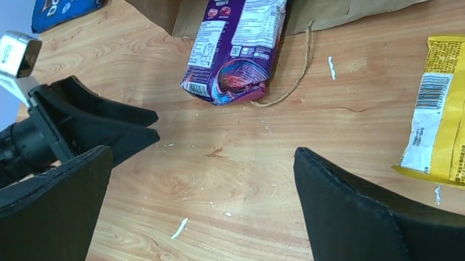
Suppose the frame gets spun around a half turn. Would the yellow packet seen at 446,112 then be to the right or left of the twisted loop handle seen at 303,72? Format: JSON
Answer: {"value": "left"}
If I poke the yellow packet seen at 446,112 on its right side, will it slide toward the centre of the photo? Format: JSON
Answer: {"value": "yes"}
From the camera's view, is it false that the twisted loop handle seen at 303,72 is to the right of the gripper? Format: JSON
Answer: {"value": "no"}
